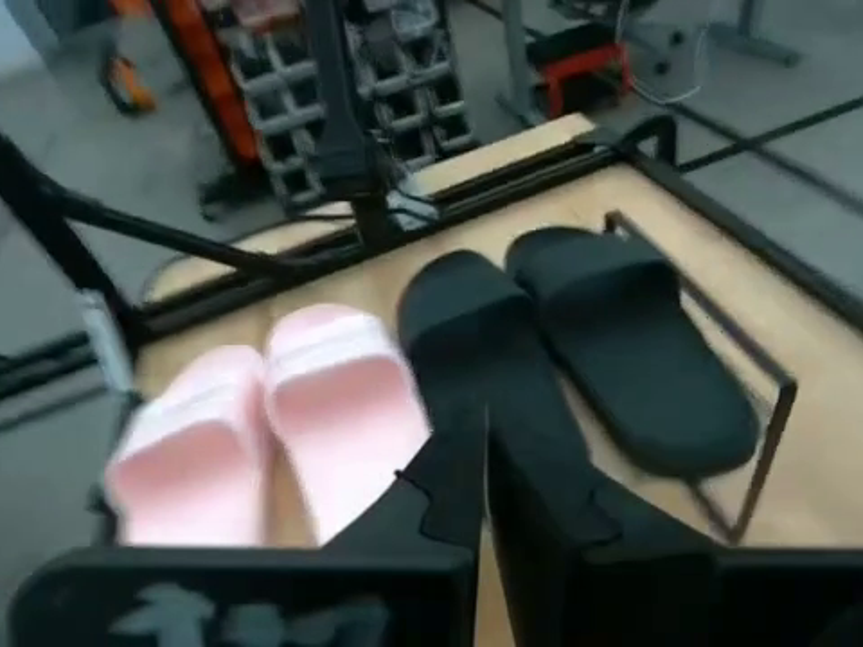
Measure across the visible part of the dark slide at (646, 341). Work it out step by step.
True span ~ 8.3 cm
Endpoints: (573, 383), (687, 318)
Span in pixels = sqrt((687 - 573)**2 + (383 - 318)**2) = 131 px
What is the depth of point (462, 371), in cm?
37.4
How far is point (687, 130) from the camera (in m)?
2.435
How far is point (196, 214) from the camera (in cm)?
273.9
